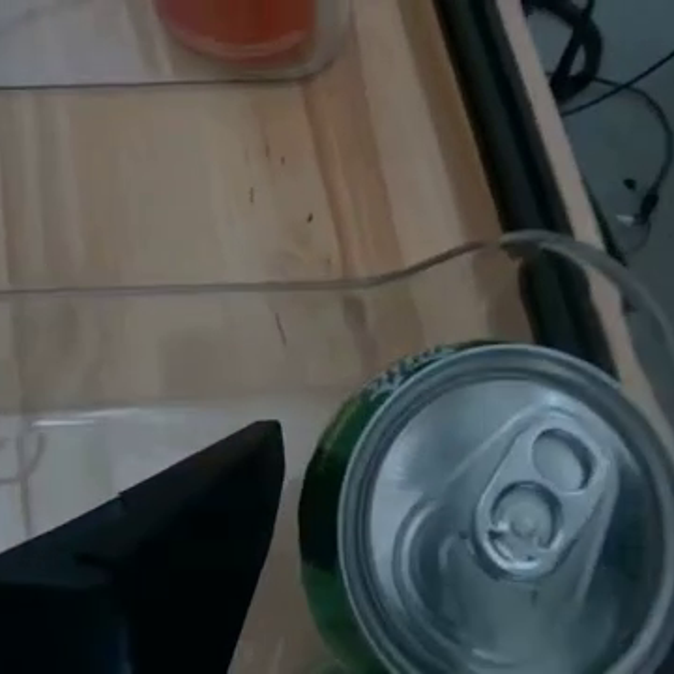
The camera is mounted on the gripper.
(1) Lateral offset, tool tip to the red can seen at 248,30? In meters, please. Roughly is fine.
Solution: 0.07 meters to the left
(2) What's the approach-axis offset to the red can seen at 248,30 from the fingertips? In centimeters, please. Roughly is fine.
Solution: about 15 centimeters
